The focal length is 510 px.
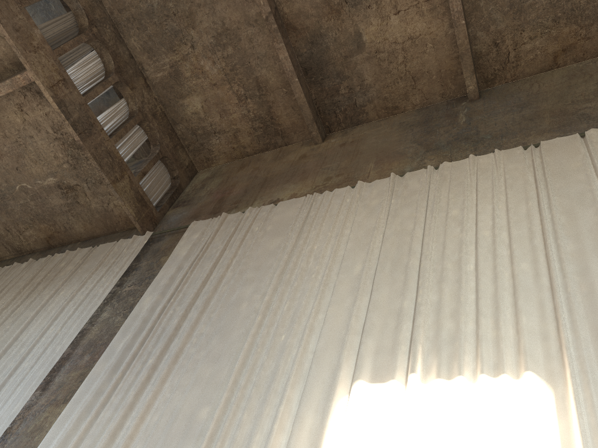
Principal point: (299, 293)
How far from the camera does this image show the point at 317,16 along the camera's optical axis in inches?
379

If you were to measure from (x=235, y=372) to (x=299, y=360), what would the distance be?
0.80m

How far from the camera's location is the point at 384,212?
7568 mm

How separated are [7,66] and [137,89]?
249 cm

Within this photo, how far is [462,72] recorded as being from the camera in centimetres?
967

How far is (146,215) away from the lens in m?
10.8

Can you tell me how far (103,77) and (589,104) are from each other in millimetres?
9086

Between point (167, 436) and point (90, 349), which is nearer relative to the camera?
point (167, 436)

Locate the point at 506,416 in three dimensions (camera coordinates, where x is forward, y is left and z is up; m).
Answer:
(4.30, -1.74, -1.04)

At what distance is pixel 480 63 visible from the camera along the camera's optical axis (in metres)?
9.48

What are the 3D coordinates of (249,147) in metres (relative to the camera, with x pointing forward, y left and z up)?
(11.88, 1.14, 3.37)

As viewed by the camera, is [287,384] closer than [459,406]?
No

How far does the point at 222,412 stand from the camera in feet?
18.6

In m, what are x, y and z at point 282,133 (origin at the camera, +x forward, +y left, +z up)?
(11.42, 0.36, 3.57)

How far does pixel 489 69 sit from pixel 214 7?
5.37 m

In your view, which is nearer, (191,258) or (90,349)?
(90,349)

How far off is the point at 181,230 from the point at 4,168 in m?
4.38

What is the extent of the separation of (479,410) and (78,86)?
9576mm

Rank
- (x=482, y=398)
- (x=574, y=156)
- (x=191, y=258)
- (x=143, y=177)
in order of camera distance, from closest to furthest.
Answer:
(x=482, y=398) < (x=574, y=156) < (x=191, y=258) < (x=143, y=177)

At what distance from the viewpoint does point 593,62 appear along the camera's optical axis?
8885 mm

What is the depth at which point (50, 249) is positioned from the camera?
12.6 meters

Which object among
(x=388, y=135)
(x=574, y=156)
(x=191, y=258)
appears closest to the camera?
(x=574, y=156)

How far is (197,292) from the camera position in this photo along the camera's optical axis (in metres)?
7.85
